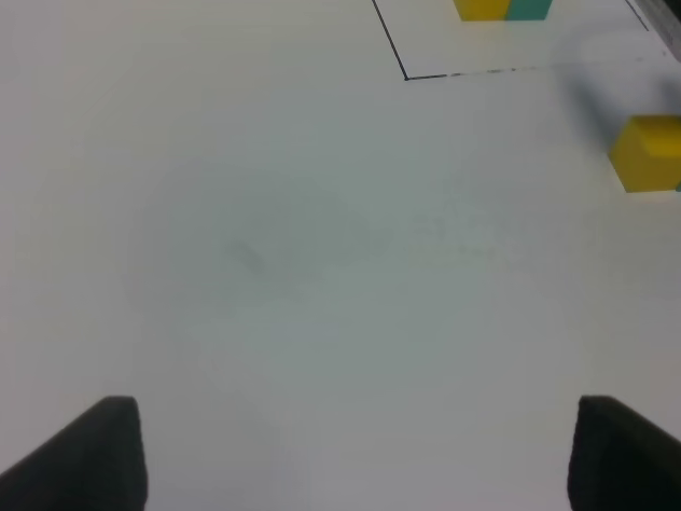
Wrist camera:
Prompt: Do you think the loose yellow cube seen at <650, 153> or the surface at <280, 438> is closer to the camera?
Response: surface at <280, 438>

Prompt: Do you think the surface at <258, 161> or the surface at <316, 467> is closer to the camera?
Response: surface at <316, 467>

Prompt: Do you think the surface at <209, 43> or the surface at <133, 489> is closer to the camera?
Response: surface at <133, 489>

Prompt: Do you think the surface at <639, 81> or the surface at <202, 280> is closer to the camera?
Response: surface at <202, 280>

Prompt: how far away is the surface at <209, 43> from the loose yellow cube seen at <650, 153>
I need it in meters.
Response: 0.332

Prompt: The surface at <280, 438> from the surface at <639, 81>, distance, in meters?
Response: 0.412

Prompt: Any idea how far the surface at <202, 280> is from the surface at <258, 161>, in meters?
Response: 0.103

